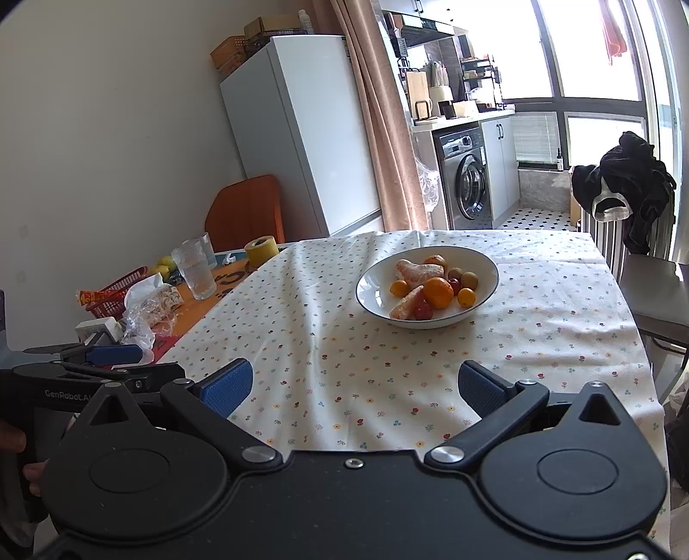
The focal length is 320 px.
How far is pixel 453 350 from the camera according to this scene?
1.193 feet

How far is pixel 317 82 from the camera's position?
1.098 meters

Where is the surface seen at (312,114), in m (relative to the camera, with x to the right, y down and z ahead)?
(-0.158, -0.664, 1.124)

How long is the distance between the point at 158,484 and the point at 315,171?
1249 millimetres

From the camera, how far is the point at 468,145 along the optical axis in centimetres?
186.8

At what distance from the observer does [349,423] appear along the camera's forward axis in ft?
1.010

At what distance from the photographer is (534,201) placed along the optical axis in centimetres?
256.3

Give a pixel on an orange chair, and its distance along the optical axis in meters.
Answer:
(246,213), 1.368 meters

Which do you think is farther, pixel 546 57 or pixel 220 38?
pixel 546 57

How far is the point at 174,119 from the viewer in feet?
3.944

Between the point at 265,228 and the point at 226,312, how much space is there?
31.10 inches

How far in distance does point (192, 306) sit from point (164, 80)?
124.2 cm

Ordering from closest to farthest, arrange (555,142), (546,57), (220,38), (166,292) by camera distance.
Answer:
1. (166,292)
2. (220,38)
3. (546,57)
4. (555,142)

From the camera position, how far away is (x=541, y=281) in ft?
1.404

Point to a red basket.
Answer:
[116, 298]

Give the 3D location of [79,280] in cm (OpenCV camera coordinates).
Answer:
(-119.2, -2.1, 101.8)

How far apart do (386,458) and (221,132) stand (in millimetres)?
1686

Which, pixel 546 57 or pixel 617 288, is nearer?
pixel 617 288

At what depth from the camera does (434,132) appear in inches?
65.19
